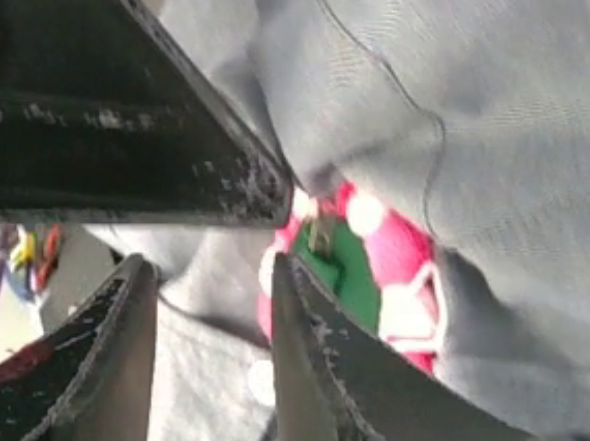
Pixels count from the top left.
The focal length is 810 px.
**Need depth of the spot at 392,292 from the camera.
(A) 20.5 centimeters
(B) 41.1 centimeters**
(A) 20.5 centimeters

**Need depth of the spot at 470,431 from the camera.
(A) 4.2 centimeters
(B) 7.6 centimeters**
(B) 7.6 centimeters

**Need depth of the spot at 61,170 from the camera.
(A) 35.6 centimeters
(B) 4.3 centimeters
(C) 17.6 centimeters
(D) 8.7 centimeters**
(C) 17.6 centimeters

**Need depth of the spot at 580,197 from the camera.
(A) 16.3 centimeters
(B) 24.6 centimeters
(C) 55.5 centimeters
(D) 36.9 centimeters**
(A) 16.3 centimeters

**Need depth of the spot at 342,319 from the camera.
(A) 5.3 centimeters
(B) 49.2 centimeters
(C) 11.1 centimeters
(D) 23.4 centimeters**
(C) 11.1 centimeters

